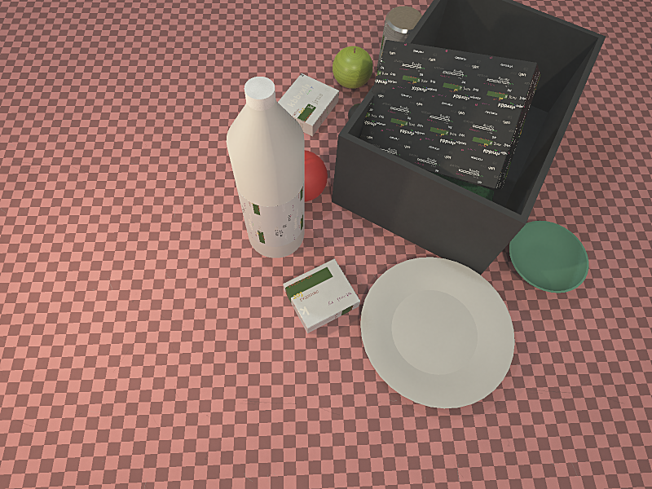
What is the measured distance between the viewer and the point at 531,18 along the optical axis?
752 mm

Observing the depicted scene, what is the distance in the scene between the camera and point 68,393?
2.065ft

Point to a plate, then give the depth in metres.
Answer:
(437, 332), 0.682 metres

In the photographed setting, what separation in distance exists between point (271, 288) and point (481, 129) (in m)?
0.36

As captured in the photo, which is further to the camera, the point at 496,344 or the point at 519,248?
the point at 519,248

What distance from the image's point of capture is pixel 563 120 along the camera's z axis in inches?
25.55

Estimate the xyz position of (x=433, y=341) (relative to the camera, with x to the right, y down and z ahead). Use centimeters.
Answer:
(15.4, 13.9, 67.6)

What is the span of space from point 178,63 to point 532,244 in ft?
2.33

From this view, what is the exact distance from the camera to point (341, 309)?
667 millimetres

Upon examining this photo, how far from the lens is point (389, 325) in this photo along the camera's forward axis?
682 millimetres

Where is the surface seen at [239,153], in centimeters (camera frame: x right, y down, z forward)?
(-9.4, -9.9, 51.5)

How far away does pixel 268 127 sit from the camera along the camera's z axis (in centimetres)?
49.0

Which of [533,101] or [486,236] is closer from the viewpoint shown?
[486,236]

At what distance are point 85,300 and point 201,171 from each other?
0.878ft

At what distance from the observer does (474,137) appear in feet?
1.96

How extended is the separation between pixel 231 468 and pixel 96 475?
0.17 meters

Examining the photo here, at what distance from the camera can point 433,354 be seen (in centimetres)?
66.8

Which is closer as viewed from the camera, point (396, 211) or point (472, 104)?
point (472, 104)
